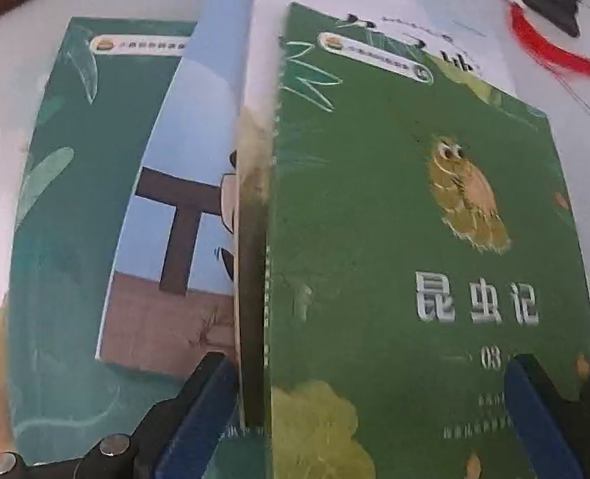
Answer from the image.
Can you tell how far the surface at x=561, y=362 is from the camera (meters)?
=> 0.150 m.
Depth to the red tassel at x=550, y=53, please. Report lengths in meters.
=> 0.257 m.
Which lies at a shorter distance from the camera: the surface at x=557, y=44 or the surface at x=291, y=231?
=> The surface at x=291, y=231.
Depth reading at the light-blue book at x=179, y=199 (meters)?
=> 0.132 m.
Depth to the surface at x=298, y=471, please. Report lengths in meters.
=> 0.106 m.
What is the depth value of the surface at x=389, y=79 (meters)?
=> 0.167 m.
